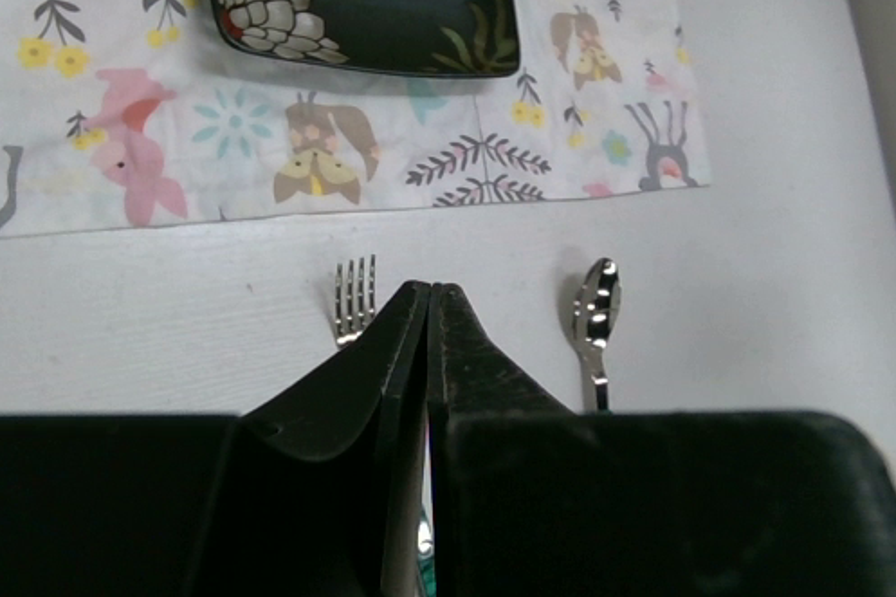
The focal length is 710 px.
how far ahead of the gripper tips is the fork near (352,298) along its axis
12.2 cm
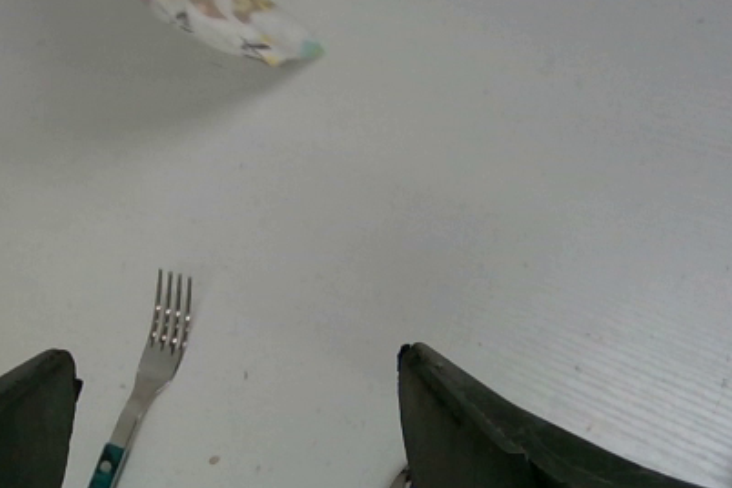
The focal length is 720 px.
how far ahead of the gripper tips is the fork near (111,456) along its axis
8.9 cm
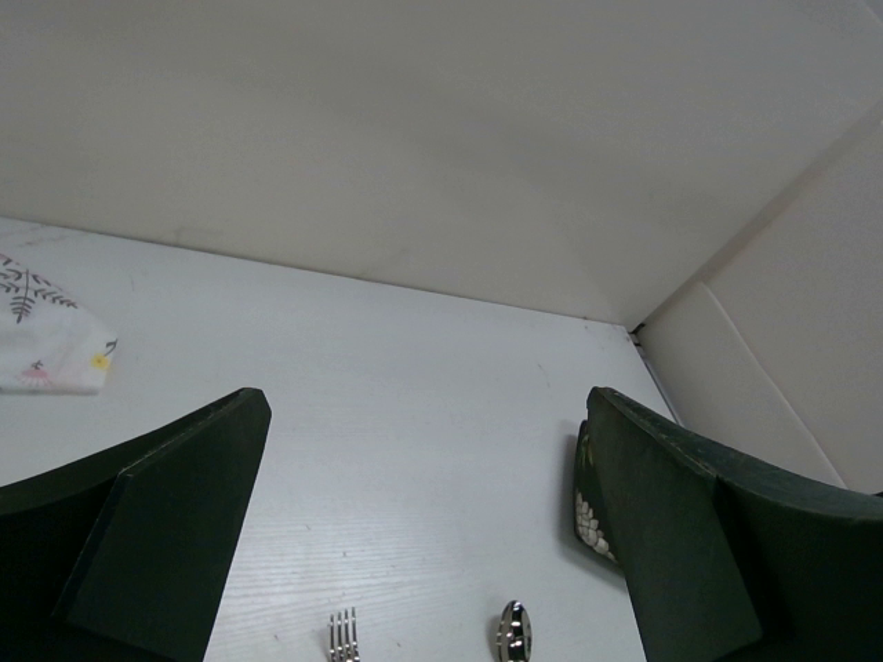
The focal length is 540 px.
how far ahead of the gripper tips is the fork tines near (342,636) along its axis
0.8 cm
